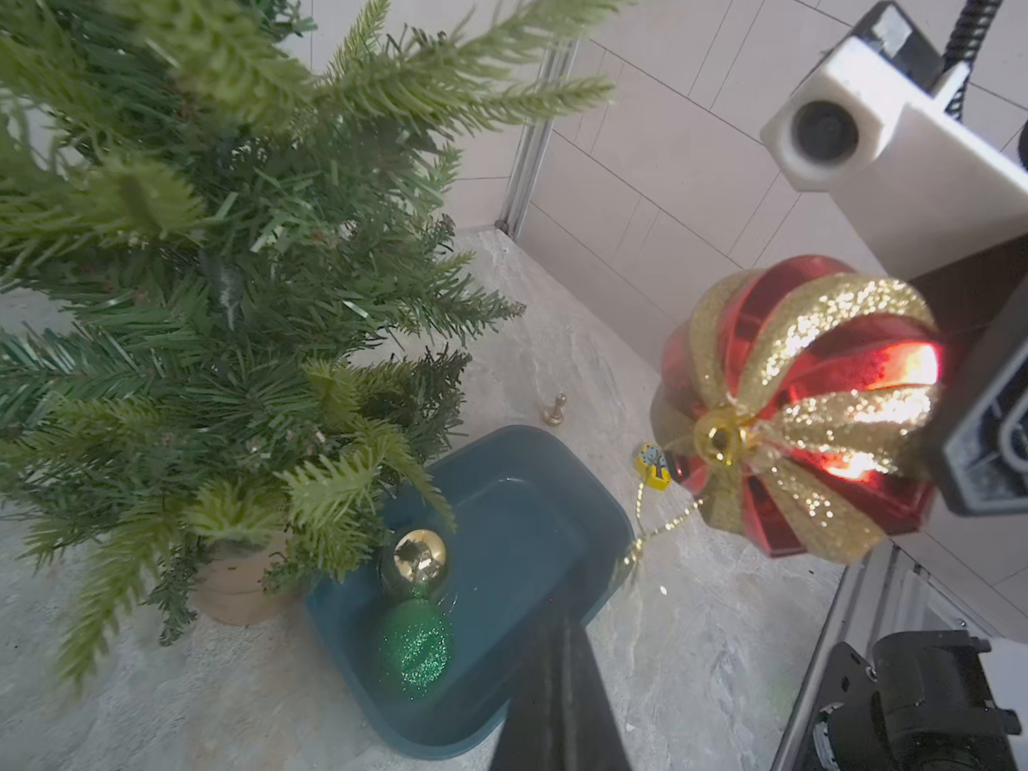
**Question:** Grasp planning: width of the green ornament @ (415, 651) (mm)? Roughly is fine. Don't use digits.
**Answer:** forty-nine millimetres

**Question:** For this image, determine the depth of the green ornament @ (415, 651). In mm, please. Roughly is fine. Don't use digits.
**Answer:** three hundred ten millimetres

